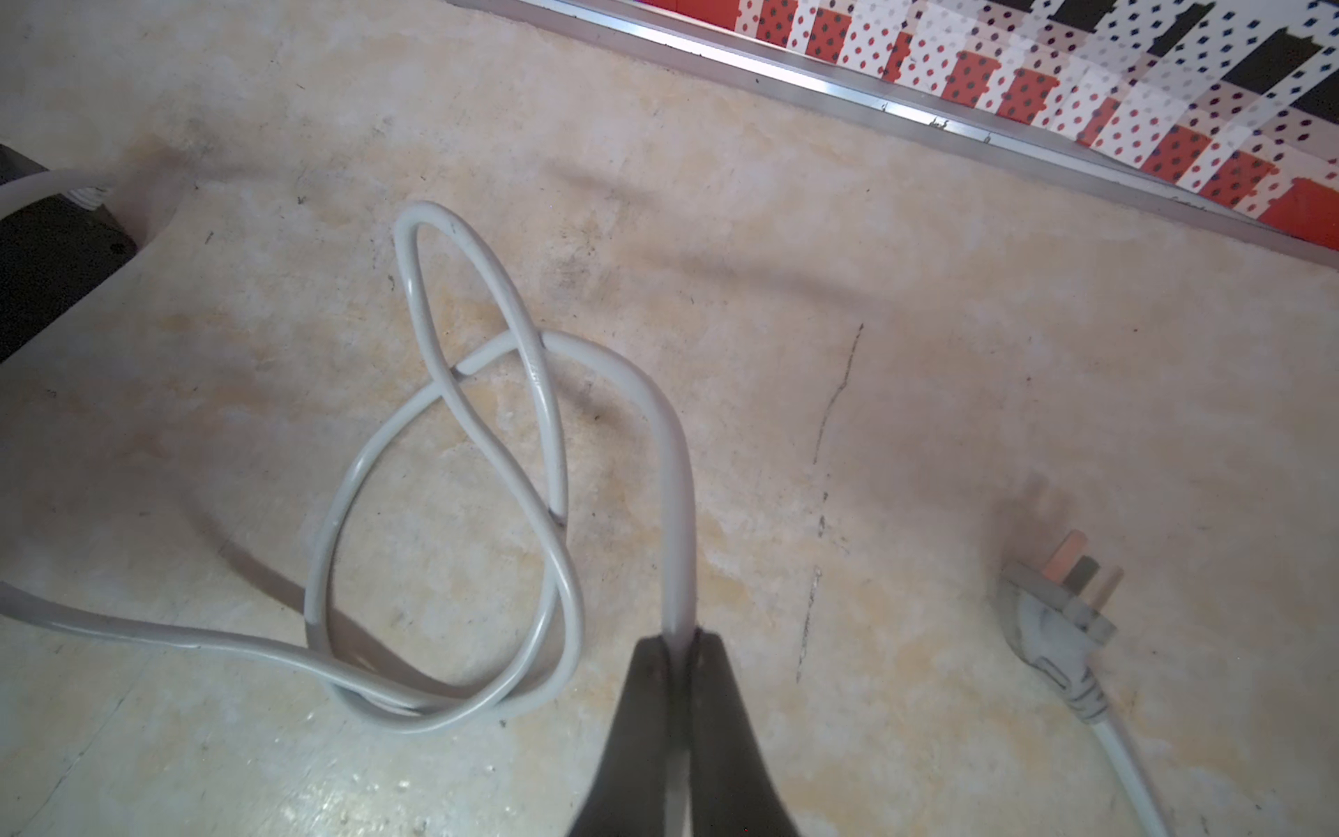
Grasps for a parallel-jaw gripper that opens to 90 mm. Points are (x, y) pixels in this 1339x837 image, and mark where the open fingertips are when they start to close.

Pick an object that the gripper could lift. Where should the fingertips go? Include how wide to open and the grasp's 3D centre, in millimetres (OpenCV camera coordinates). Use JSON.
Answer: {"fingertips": [[964, 598], [1128, 624]], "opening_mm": 63, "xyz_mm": [146, 74, 185]}

